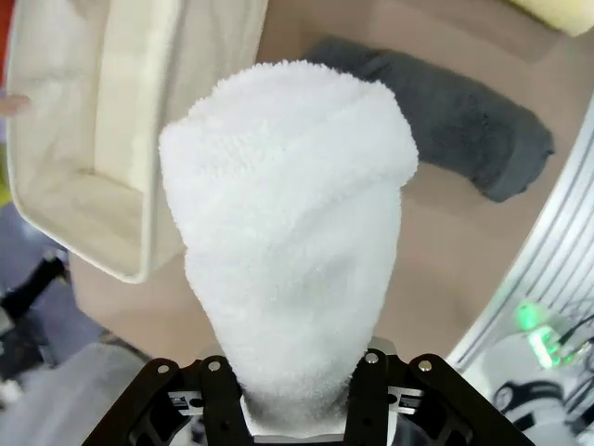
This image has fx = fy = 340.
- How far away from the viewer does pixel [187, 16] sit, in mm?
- About 175 millimetres
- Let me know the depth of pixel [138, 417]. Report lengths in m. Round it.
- About 0.08 metres
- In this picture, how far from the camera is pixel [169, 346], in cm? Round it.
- About 51 centimetres
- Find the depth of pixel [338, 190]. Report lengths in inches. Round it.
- About 3 inches
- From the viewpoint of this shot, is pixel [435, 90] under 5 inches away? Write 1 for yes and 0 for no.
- 0
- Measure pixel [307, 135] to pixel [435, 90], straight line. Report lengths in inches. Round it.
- About 7 inches
